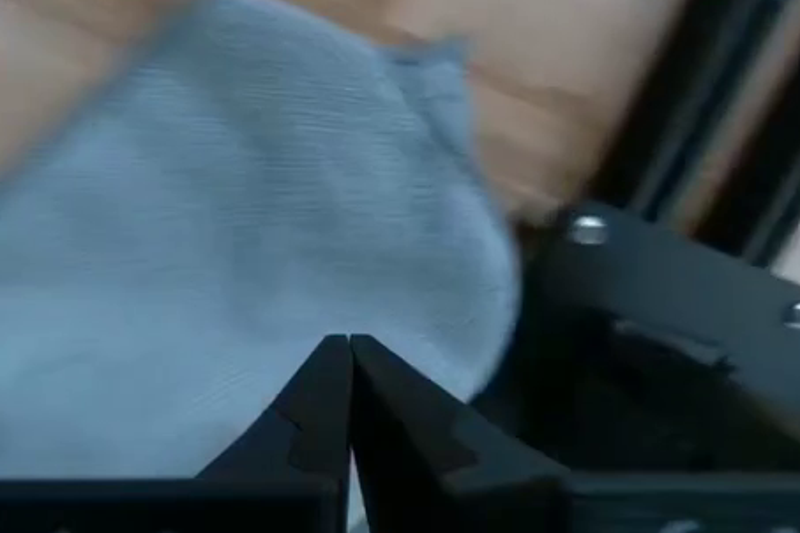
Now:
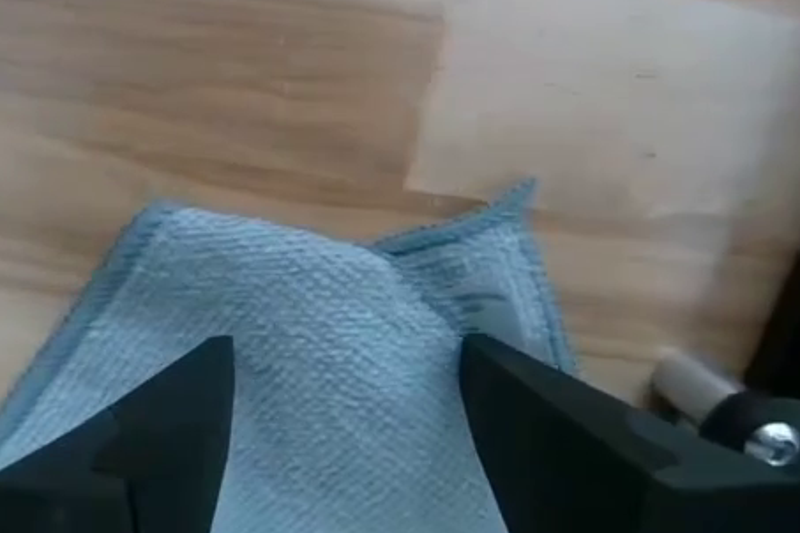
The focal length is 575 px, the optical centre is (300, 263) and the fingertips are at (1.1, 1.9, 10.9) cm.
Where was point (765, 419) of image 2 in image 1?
[583, 213]
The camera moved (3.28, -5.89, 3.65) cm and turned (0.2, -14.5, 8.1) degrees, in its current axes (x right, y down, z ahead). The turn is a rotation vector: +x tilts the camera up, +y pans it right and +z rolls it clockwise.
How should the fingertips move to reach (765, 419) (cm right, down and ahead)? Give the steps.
Match in image 1: (583, 213)
Lens distortion: small
Corrected for the turn = (583, 213) rotated by (-0.2, 14.5, -8.1) degrees = (781, 148)
Parallax in y = 148 - 419 = -271 px
Pixels from centre = 148 - 263 = -115 px
Depth = (focal length × move down - pixels from centre × move ahead) / parallax = (575 × (-5.89) - (-115) × 3.65) / (-271) = (-3386.75 - (-419.75)) / (-271) = -2967 / (-271) = 10.9 cm
Right of the camera = (x - centre x) × depth / focal length = (765 - 300) × 10.9 / 575 = 8.8 cm
Down from the camera = (y - centre y) × depth / focal length = (419 - 263) × 10.9 / 575 = 3.0 cm
From the fingertips = (right, down, depth) - fingertips = (8.8, 3.0, 10.9) - (1.1, 1.9, 10.9) = (7.7, 1.1, 0.0) cm
Would the fingertips close on that exact spot? no
